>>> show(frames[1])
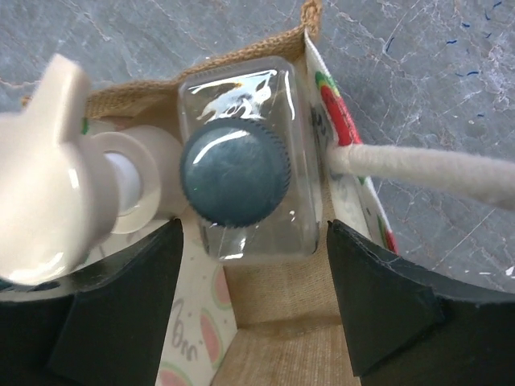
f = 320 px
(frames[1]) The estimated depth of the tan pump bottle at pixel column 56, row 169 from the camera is 7.7 cm.
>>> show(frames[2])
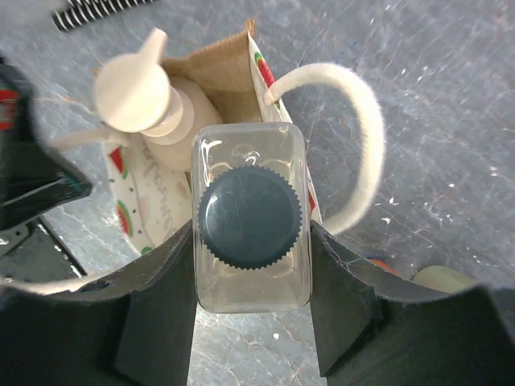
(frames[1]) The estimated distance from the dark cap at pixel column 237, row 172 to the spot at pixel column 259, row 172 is 0.7 cm.
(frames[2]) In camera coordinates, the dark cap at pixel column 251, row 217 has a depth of 11.4 cm.
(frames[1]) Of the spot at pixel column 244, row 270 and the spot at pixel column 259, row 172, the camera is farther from the spot at pixel column 244, row 270.
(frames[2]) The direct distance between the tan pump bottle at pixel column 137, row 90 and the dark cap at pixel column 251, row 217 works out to 12.6 cm.
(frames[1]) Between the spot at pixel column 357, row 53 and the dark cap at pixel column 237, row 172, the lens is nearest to the dark cap at pixel column 237, row 172.
